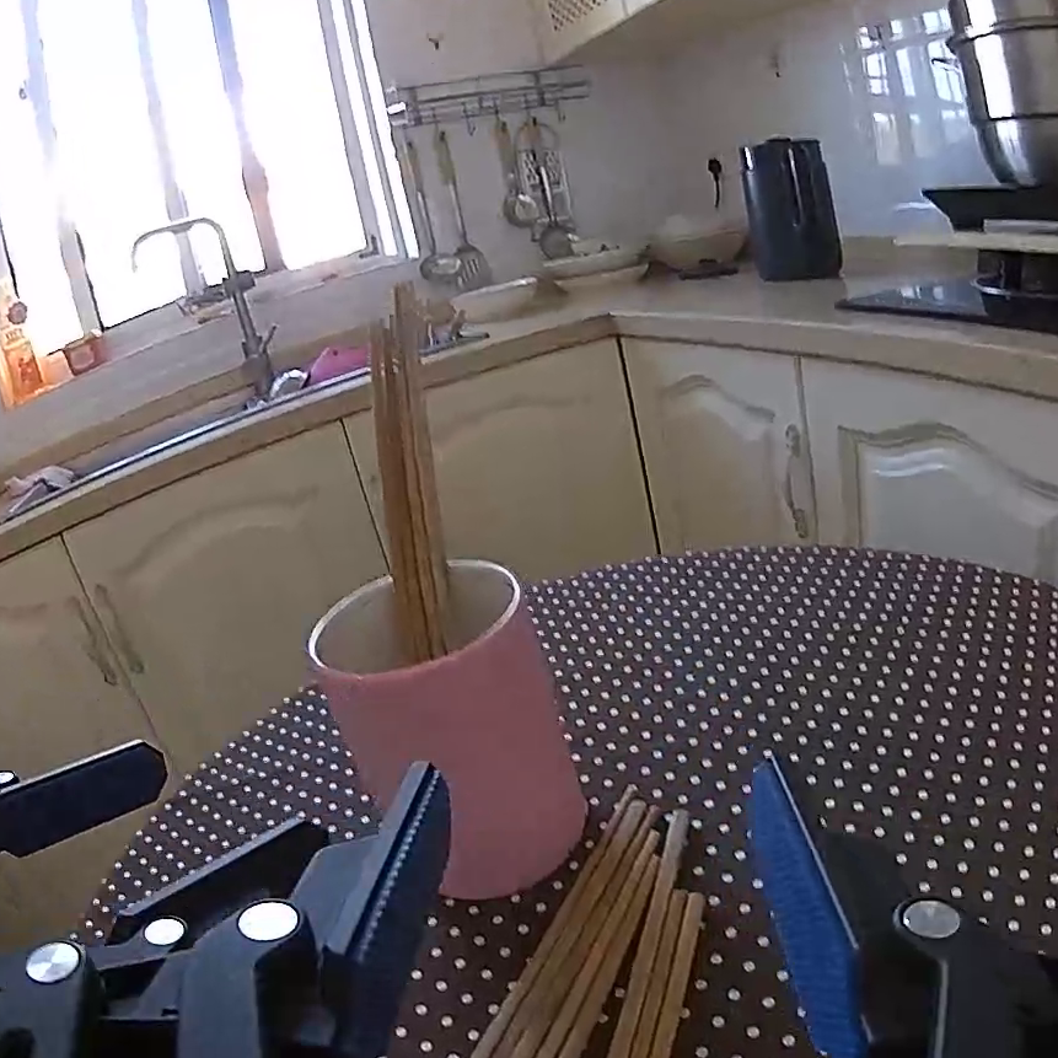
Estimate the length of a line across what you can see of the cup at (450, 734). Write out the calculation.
Real span ≈ 7.4 cm
Opposite edges: (355, 767), (555, 698)
Span in pixels = √((555 - 355)² + (767 - 698)²) = 212 px
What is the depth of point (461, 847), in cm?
25.3
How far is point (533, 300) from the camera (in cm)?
137.6
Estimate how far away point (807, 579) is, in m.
0.429
